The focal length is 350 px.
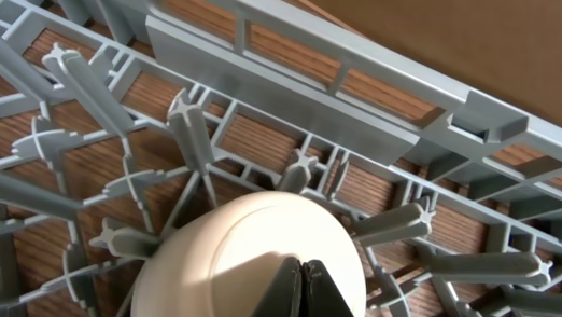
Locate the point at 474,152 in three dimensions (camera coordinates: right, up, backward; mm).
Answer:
(100, 3, -174)

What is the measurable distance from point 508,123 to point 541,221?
0.12 metres

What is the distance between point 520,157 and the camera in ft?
0.56

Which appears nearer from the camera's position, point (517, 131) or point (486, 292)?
point (517, 131)

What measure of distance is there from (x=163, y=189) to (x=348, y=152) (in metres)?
0.12

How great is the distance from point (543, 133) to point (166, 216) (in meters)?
0.20

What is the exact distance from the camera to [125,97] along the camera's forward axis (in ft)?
0.77

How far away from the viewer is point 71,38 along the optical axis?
0.24 meters

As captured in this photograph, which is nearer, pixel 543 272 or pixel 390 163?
pixel 543 272

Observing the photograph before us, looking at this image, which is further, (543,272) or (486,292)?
(486,292)

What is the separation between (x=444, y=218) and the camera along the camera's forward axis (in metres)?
0.23

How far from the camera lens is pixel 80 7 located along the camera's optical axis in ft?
0.73

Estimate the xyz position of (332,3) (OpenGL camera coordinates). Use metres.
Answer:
(0.046, 0.140, -0.311)

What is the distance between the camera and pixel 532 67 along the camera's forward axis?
23.9cm

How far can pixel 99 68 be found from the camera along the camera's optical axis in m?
0.21

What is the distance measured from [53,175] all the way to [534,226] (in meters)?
0.31

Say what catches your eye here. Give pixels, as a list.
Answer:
- upturned white cup [244, 263]
- grey dishwasher rack [313, 64]

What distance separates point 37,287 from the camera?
0.647 ft
